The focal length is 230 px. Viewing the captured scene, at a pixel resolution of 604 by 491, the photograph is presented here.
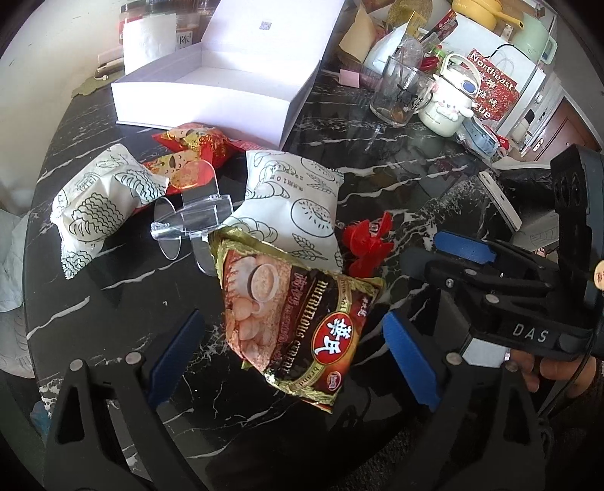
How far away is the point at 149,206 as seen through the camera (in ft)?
0.523

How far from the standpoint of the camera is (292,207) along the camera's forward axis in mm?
128

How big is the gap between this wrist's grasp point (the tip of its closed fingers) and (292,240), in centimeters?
3.6

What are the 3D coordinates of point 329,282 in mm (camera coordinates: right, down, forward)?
(18, 20, 114)

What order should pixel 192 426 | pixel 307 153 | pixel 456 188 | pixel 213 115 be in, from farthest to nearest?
pixel 456 188, pixel 307 153, pixel 213 115, pixel 192 426

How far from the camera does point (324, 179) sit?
15.4cm

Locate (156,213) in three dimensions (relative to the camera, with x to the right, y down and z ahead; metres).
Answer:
(-0.097, -0.020, 0.140)

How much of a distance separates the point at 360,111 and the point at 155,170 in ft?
1.064

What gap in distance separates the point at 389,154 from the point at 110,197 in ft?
1.005

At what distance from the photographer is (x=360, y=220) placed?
0.201 metres

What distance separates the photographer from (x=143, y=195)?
122 mm

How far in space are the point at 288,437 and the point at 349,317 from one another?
0.085 m

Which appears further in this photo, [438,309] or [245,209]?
[438,309]

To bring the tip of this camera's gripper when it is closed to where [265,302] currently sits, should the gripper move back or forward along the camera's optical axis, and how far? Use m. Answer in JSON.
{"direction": "back", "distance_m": 0.032}

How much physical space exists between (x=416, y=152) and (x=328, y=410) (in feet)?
1.160

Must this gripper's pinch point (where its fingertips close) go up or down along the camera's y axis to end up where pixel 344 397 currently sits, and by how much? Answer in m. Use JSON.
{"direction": "down", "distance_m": 0.064}

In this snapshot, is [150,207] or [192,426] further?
[150,207]

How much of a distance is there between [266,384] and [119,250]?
0.138 m

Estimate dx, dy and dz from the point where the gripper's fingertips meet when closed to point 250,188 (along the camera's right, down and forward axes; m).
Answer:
(-0.031, -0.072, 0.028)

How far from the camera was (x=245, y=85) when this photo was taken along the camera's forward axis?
290 mm

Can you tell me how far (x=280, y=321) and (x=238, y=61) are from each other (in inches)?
16.66

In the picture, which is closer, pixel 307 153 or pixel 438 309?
pixel 438 309

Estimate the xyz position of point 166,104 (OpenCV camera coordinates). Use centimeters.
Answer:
(-13.5, -14.4, 18.4)

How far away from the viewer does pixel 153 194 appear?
125 mm

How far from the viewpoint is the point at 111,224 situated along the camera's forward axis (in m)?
0.116

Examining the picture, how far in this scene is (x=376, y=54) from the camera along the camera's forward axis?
1.174ft

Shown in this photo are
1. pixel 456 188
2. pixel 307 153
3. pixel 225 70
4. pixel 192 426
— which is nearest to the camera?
pixel 192 426
